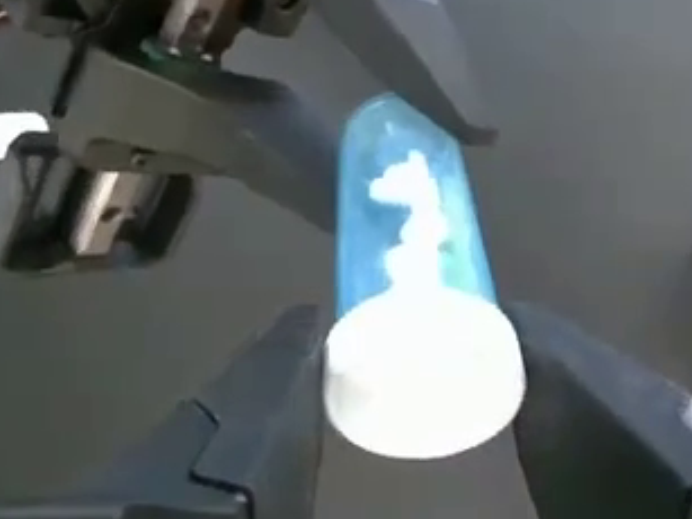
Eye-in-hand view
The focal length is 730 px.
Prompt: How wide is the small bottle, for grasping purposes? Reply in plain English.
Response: The small bottle: about 21 millimetres.

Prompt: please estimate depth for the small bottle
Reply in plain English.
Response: Roughly 86 millimetres.

